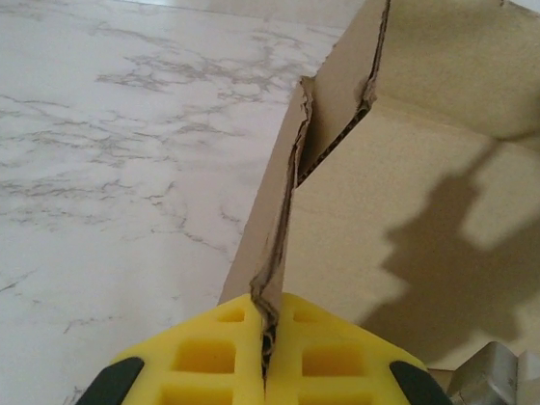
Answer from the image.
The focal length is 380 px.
Q1. Which is nearer in depth, the point at (425, 72) or the point at (395, 238)?
A1. the point at (425, 72)

Q2. Which is nearer in depth, the point at (91, 157) or the point at (30, 393)?
A2. the point at (30, 393)

Q3. Which is nearer in depth, the point at (1, 10) or the point at (73, 377)?
A3. the point at (73, 377)

